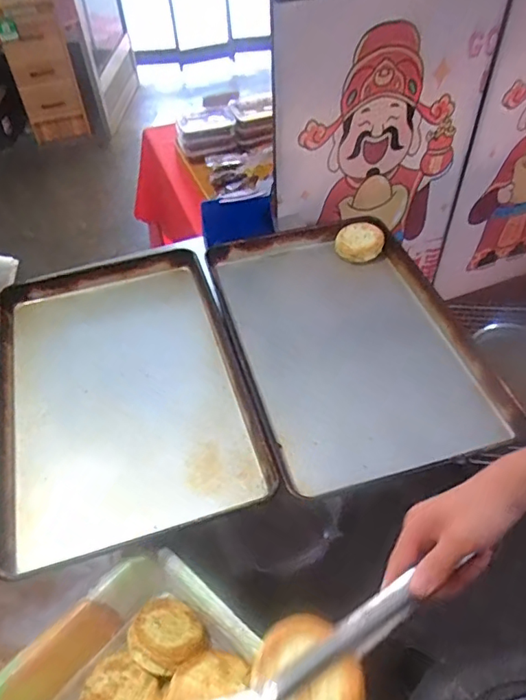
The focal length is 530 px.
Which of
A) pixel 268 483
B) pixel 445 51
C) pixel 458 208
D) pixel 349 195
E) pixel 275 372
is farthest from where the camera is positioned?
pixel 458 208

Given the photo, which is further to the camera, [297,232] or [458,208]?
[458,208]

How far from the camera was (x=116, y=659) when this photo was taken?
71.2cm

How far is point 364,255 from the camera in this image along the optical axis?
1.13 meters

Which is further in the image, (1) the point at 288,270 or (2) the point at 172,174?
(2) the point at 172,174

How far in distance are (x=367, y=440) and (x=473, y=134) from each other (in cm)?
87.8

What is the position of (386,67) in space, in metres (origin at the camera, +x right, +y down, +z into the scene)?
(0.248, -0.568, 1.068)

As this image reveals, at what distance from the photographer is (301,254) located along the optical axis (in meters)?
1.16

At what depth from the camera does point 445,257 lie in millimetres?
1638

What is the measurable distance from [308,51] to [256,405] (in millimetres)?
679

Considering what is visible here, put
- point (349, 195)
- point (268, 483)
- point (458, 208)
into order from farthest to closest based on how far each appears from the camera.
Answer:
point (458, 208)
point (349, 195)
point (268, 483)

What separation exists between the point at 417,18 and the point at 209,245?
0.60 m

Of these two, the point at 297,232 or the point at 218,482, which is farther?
the point at 297,232

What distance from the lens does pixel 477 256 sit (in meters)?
1.66

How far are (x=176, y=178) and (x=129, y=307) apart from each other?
665 millimetres

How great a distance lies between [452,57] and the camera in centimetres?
109.6

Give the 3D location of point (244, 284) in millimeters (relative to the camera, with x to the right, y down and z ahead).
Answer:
(-37, -134, 1085)

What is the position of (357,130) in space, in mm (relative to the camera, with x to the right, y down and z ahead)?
(207, -482, 1164)

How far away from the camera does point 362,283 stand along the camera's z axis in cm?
112.9

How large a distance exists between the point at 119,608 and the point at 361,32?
1066 millimetres

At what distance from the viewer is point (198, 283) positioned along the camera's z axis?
3.558 ft

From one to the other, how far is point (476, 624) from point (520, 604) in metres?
0.14

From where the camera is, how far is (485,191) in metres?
1.47
